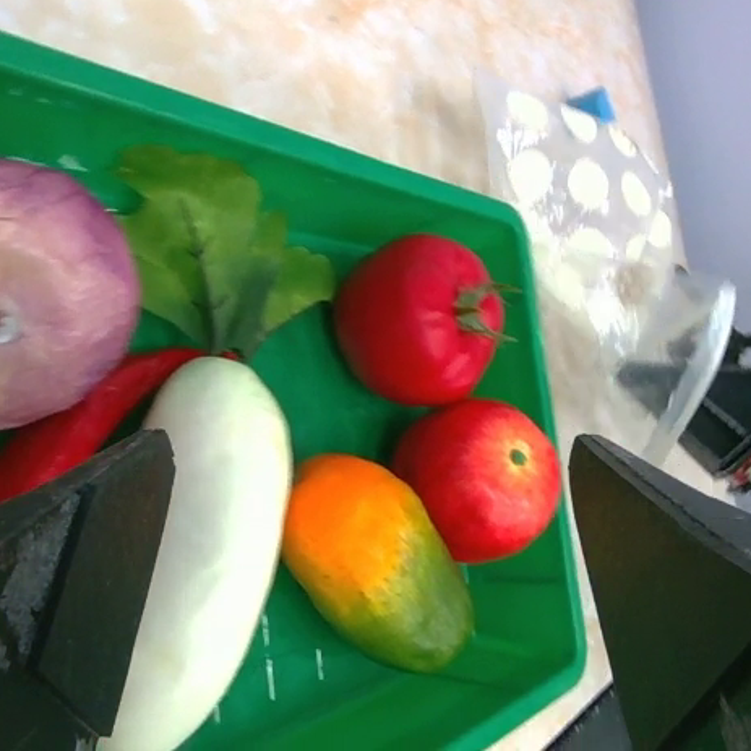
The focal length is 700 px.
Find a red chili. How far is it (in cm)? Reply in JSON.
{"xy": [59, 442], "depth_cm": 21.2}
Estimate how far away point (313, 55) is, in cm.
37.1
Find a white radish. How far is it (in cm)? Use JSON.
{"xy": [218, 414], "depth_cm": 22.7}
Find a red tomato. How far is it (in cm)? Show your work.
Position in the image: (417, 300)
Opposite edges: (418, 234), (418, 404)
Size in the image = 404 - 234 = 170 px
Real size ≈ 7.6 cm
Distance from the camera = focal length · real size / size in the image = 700 · 7.6 / 170 = 31.3 cm
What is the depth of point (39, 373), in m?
0.185
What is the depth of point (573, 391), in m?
0.521
